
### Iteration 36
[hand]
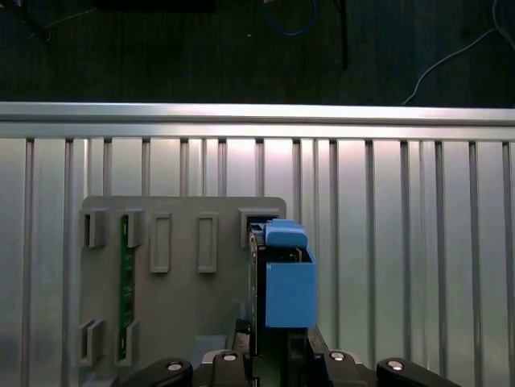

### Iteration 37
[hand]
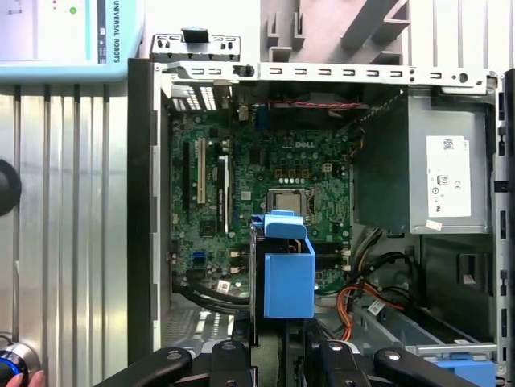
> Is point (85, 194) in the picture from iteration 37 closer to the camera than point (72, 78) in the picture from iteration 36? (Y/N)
Y
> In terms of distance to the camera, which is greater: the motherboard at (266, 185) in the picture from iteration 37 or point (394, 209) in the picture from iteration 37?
The motherboard at (266, 185) in the picture from iteration 37

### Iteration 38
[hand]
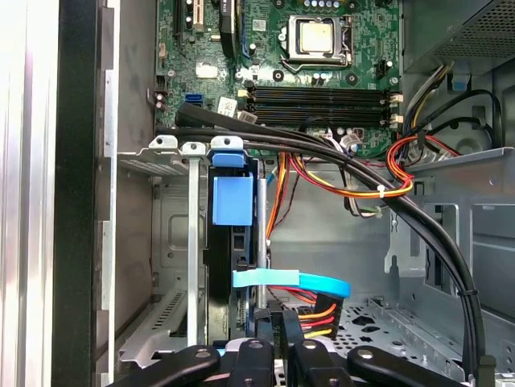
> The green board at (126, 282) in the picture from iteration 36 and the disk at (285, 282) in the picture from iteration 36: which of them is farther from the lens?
The green board
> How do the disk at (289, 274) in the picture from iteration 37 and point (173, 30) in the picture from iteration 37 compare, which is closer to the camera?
The disk at (289, 274) in the picture from iteration 37
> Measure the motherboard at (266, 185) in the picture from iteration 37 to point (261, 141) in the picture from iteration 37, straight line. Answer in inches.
2.3 inches
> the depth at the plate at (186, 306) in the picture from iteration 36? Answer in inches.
12.5 inches
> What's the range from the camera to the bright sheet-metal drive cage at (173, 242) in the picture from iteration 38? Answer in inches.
12.7 inches
